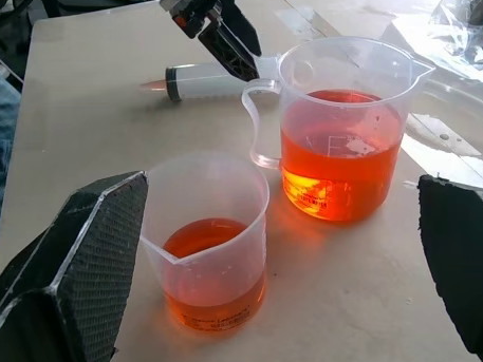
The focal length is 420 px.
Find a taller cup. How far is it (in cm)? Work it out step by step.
Location: (347, 90)
Edge pixels: (293, 203), (354, 37)
Apparent size = sqrt((354 - 293)**2 + (203 - 37)**2) = 177 px
Physical size ~ 13.0 cm
Depth = focal length * physical size / apparent size = 420 * 13.0 / 177 = 30.8 cm
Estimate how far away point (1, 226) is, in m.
0.333
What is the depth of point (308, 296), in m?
0.267
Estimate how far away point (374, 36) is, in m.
0.523
